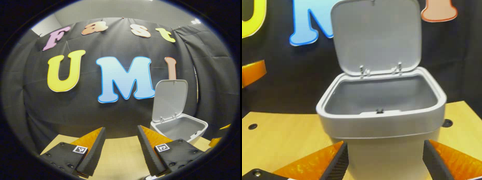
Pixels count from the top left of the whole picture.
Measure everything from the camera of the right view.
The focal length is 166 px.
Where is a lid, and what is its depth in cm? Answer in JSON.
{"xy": [377, 35], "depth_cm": 35.5}
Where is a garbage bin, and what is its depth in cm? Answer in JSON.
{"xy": [382, 126], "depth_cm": 23.0}
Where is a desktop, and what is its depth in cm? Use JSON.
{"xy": [267, 142], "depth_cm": 48.8}
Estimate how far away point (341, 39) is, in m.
0.357
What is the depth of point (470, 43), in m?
0.611
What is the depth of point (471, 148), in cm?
42.0
